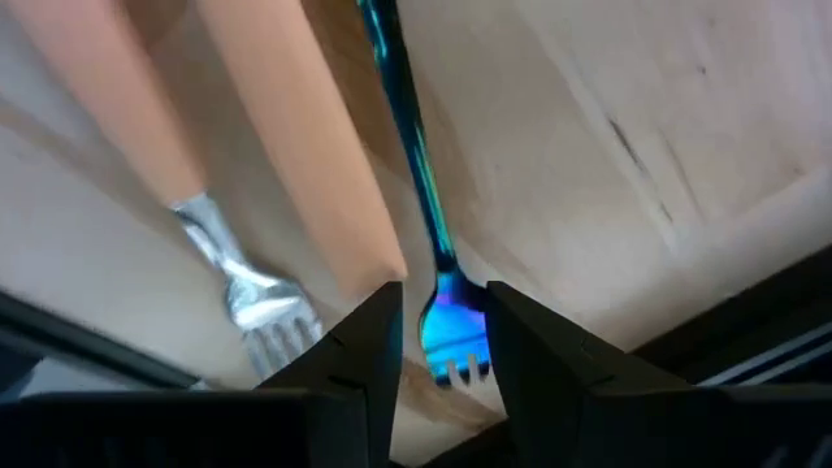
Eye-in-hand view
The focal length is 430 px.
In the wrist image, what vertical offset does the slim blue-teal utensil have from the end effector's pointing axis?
down 1.3 cm
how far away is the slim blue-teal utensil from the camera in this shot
12.4 cm
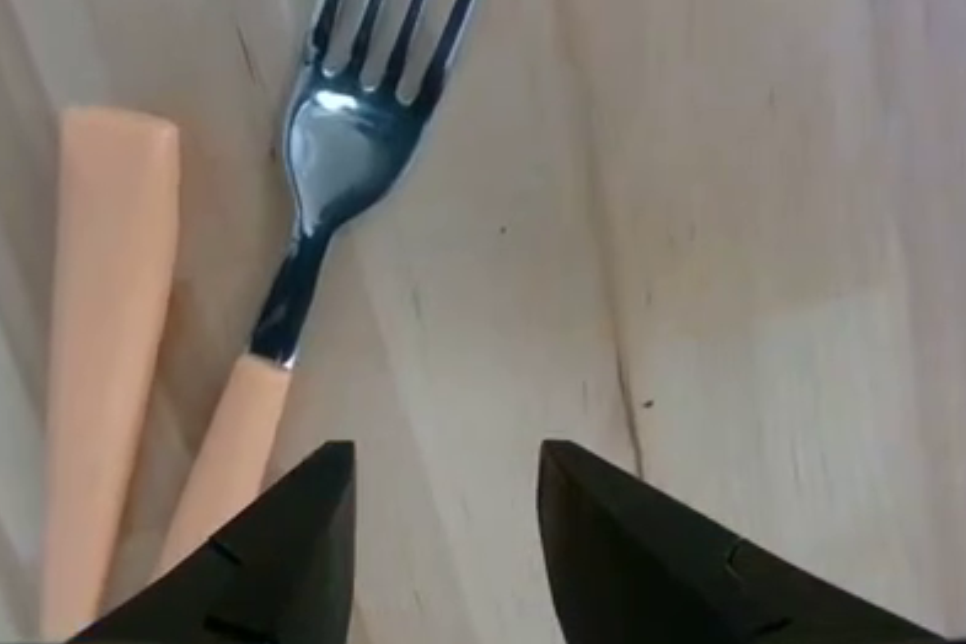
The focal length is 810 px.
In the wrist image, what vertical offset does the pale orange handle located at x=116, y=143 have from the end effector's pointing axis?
up 4.1 cm
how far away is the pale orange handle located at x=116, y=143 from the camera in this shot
13.0 cm
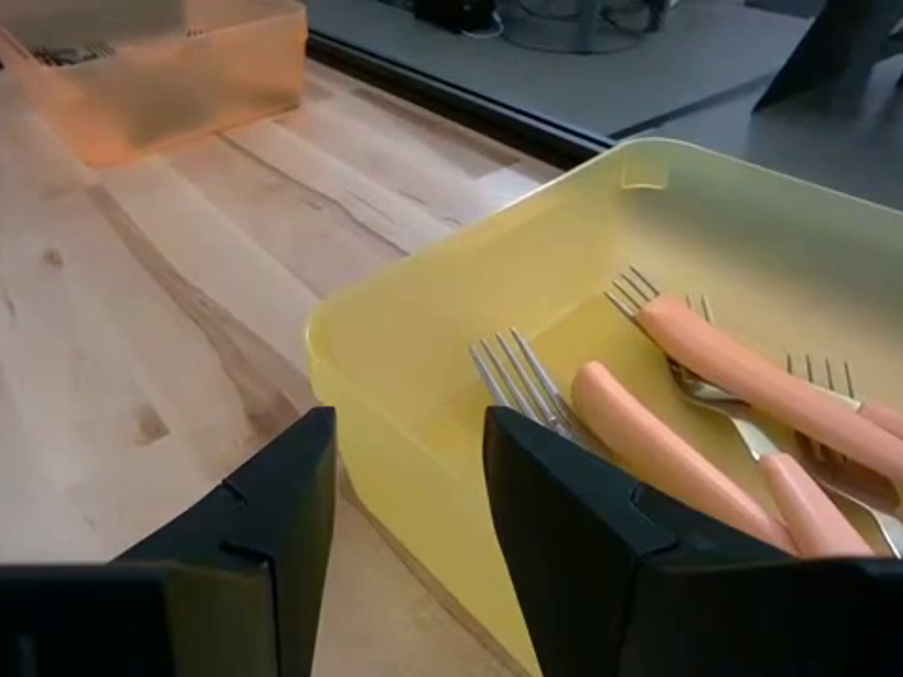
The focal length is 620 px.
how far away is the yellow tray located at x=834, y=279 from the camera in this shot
22.2 cm
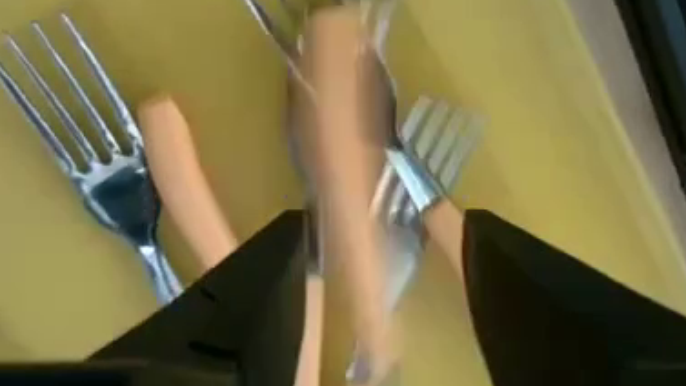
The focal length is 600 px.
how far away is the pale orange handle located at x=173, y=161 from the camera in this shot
15.7 cm
